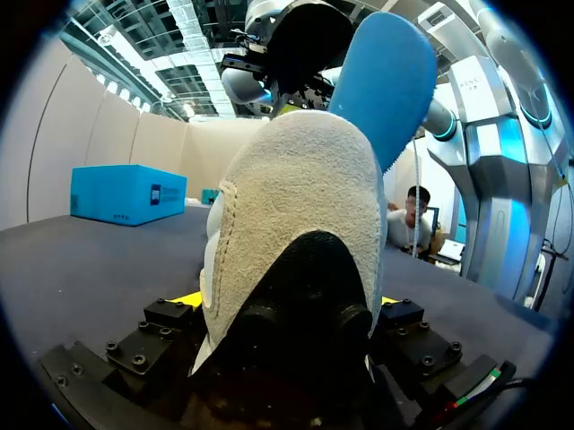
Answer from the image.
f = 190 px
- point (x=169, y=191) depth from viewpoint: 0.5 m
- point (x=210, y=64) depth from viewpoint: 2.8 m
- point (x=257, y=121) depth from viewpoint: 2.3 m
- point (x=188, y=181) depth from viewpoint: 2.4 m
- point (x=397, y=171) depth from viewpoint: 2.3 m
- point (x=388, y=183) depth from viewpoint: 2.2 m
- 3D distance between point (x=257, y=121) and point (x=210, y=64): 2.4 m
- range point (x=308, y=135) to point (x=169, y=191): 0.6 m
